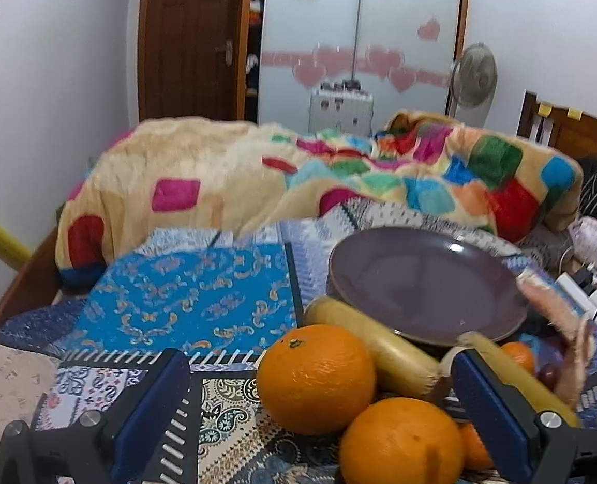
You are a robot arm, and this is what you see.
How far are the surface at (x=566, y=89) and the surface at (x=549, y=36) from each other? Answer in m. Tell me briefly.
Estimated: 0.341 m.
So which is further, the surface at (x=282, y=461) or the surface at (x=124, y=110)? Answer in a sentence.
The surface at (x=124, y=110) is further away.
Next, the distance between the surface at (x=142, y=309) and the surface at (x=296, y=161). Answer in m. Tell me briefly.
About 0.590 m apart.
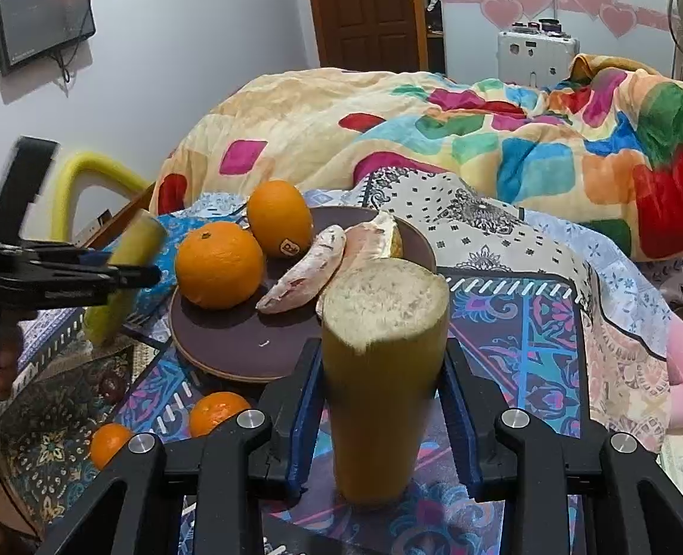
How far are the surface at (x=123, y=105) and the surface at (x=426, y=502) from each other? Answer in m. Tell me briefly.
Estimated: 1.637 m.
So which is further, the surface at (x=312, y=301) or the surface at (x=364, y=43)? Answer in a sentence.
The surface at (x=364, y=43) is further away.
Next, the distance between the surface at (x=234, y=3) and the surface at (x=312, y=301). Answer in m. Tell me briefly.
About 2.203 m apart.
